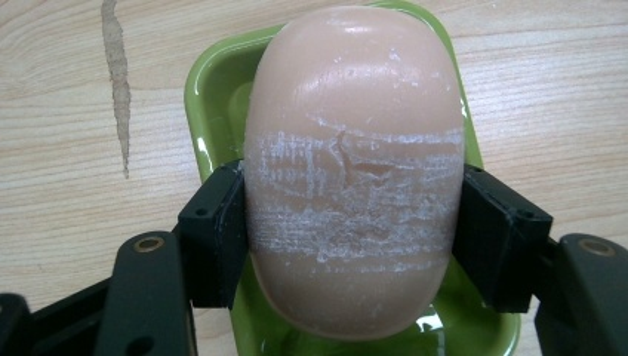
The depth of the soap bar near (354, 171) is 6.8cm.
Measured point to point, point (129, 276) and the green soap dish near (215, 95) are 7.7cm apart.
From the lens, the green soap dish near (215, 95) is about 11.7cm away.
Looking through the camera, point (65, 217) is about 14.8cm away.
